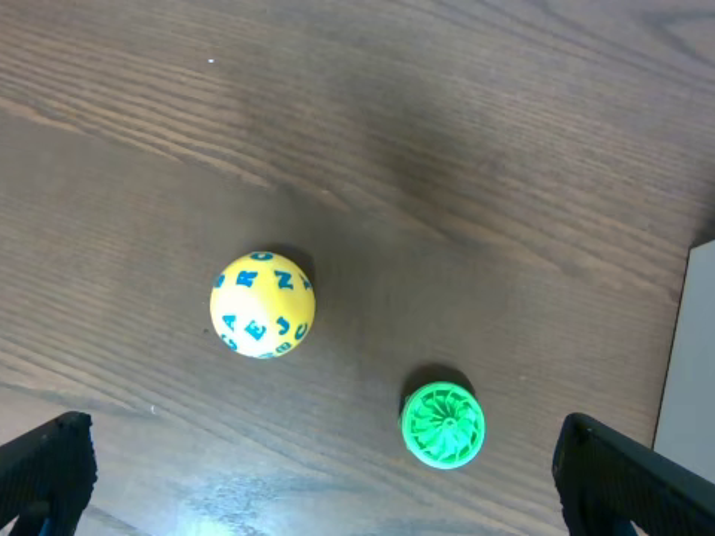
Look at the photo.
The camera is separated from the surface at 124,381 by 31.6 centimetres.
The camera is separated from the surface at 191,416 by 31.5 centimetres.
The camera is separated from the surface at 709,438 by 29.5 centimetres.
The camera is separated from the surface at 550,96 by 40.6 centimetres.
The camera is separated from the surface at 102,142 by 36.0 centimetres.
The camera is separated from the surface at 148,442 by 30.8 centimetres.
